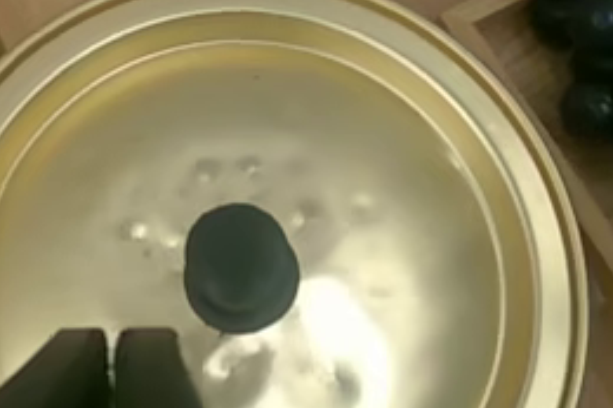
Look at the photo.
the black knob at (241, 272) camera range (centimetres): 20.1
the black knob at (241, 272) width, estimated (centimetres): 2.6
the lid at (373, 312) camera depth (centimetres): 22.4
